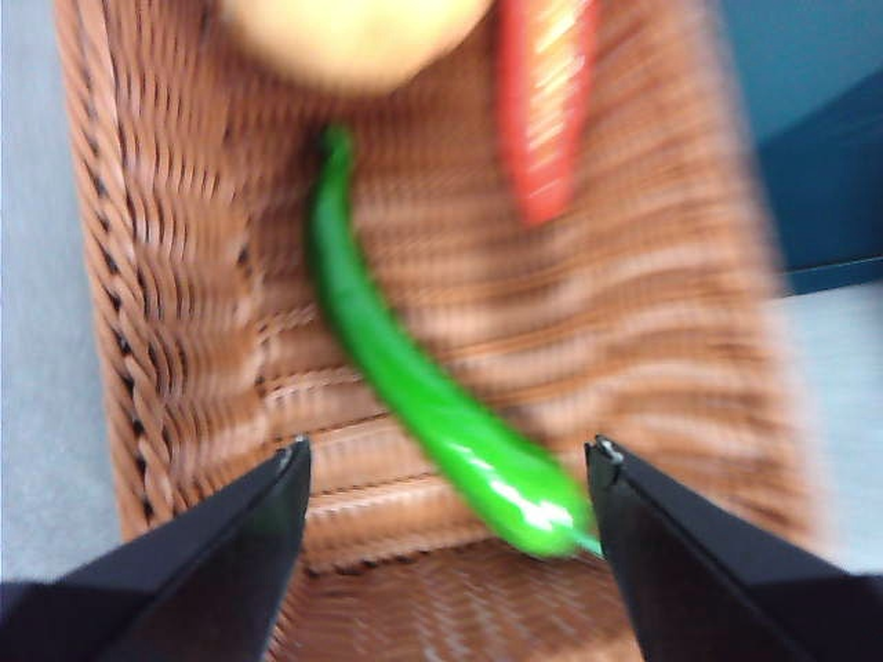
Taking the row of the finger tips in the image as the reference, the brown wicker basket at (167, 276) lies above it.
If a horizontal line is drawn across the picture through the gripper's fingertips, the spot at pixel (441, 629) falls below it.
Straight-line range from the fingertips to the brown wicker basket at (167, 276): 10.3 centimeters.
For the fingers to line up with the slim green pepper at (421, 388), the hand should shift 0.9 centimeters to the left.
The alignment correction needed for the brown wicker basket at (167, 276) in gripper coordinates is 8.1 centimeters to the left and 2.4 centimeters up.
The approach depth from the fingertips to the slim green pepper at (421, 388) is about 6.4 centimeters.
